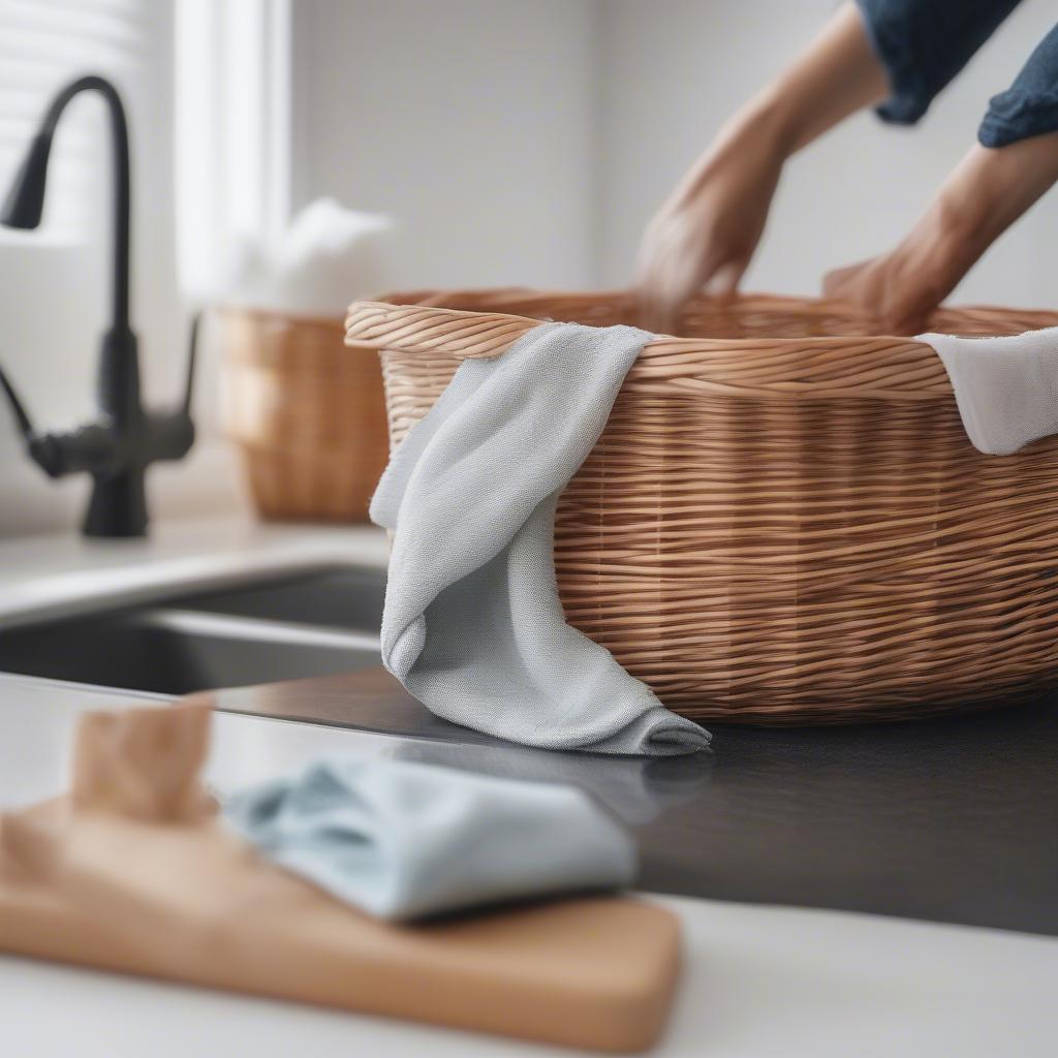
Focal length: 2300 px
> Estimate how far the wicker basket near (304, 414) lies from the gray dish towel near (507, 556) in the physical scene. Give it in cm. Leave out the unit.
82.4
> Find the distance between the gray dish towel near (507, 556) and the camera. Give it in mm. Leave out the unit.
1502
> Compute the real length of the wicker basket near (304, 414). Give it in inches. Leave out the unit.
8.7
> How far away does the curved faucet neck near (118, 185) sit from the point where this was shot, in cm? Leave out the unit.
214.7
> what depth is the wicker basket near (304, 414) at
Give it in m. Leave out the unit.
2.288
